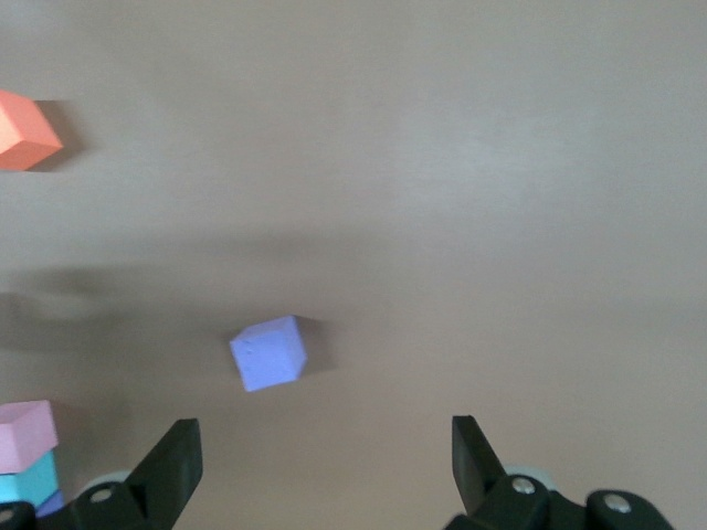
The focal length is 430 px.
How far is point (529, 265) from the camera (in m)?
0.504
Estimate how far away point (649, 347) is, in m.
0.512
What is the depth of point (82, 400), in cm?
55.4
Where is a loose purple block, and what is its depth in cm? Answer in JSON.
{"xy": [268, 353], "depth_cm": 46.6}
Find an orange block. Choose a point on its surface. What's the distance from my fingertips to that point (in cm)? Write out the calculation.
Where the fingertips would meet: at (328, 422), depth: about 16.4 cm
Orange block: at (24, 130), depth: about 44.5 cm
Forward = object depth - fingertip depth = 44.5 - 16.4 = 28.1 cm
Right of the fingertips: about -33.8 cm
Down from the fingertips: about -20.3 cm
Total distance = sqrt(forward^2 + right^2 + down^2) = sqrt(28.1^2 + (-33.8)^2 + (-20.3)^2) = 48.4 cm
